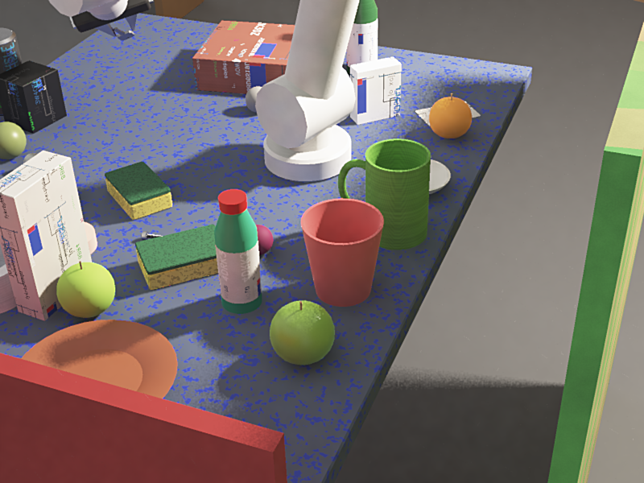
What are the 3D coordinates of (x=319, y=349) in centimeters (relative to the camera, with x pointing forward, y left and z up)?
(97.5, 0.2, -11.1)

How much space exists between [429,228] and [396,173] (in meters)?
0.128

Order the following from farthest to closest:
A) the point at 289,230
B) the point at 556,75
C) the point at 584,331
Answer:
the point at 556,75
the point at 289,230
the point at 584,331

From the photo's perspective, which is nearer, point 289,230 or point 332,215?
point 332,215

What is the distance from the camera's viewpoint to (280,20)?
352.3cm

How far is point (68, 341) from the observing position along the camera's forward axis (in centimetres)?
102.8

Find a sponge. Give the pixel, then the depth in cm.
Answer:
(178, 257), 111.9 cm

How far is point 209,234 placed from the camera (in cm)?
115.6

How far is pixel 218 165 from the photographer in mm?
1347

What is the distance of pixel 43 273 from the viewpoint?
105.0 centimetres

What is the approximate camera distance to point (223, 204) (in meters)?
1.004

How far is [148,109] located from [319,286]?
0.561m

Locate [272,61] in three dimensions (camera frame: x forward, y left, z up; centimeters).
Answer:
(149.3, 7.8, 28.3)

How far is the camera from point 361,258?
103.7cm

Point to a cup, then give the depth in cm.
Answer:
[342,262], 103.3 cm

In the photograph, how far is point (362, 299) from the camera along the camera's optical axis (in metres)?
1.086

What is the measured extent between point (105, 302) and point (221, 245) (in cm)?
14.9

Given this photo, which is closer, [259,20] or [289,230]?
[289,230]

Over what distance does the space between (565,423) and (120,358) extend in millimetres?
529
